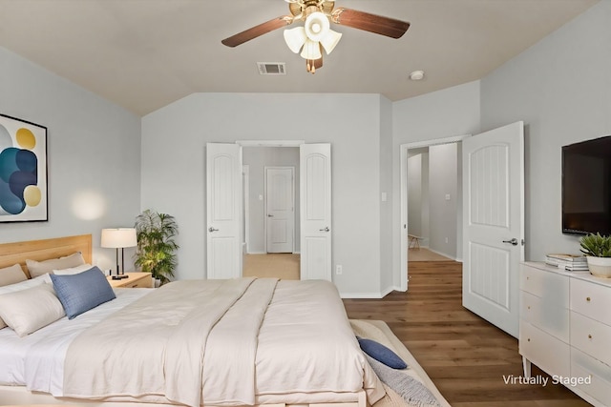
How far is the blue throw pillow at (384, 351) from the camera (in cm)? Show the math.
Opposite edges: (356, 338), (407, 367)
True size ≈ 36.6 cm
Size in pixels = √((407 - 356)² + (367 - 338)²) = 59 px
Focal length ≈ 330 px
Distance from the camera = focal length · true size / size in pixels = 330 · 36.6 / 59 = 204.7 cm
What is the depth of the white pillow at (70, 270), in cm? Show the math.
Opposite edges: (54, 273), (93, 266)
True size ≈ 31.3 cm
Size in pixels = √((93 - 54)² + (273 - 266)²) = 40 px
Distance from the camera = focal length · true size / size in pixels = 330 · 31.3 / 40 = 258.2 cm
